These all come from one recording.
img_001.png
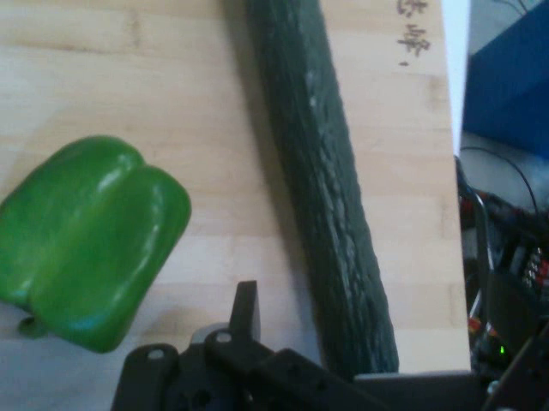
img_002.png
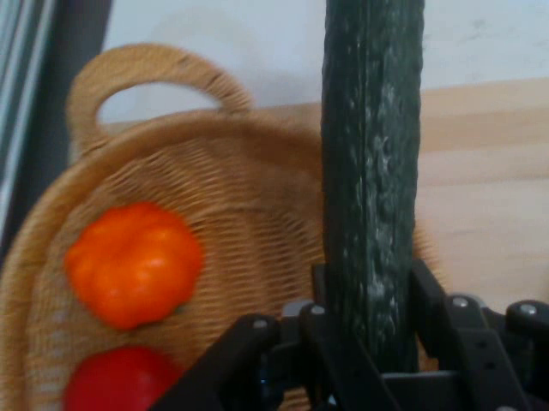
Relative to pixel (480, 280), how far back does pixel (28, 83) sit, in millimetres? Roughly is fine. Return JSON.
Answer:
{"estimate_mm": 104}
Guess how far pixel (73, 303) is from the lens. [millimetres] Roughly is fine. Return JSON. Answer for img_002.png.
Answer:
{"estimate_mm": 328}
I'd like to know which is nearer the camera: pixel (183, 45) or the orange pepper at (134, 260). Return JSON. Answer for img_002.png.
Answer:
{"estimate": "orange pepper at (134, 260)"}
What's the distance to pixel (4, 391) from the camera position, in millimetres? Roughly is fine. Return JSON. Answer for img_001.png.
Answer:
{"estimate_mm": 229}
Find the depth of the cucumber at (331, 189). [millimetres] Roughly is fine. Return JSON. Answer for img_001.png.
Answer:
{"estimate_mm": 242}
